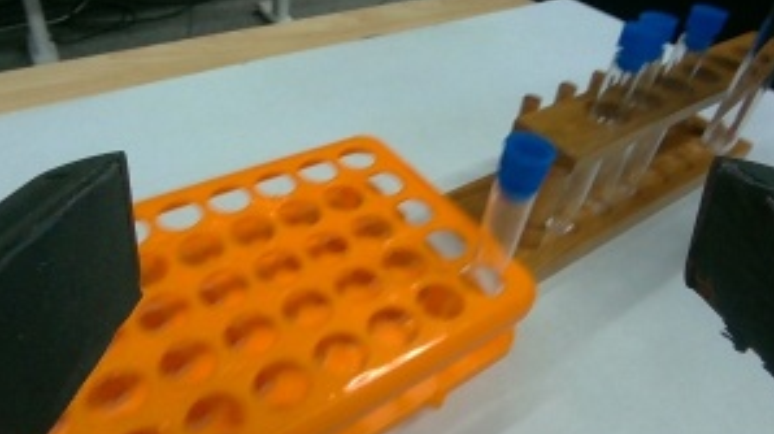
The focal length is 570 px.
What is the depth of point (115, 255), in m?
0.081
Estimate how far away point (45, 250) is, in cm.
6.6
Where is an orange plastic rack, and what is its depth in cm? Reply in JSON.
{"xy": [310, 326], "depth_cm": 20.0}
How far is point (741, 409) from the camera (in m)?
0.243
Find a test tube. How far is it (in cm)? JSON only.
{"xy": [528, 154], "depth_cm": 17.9}
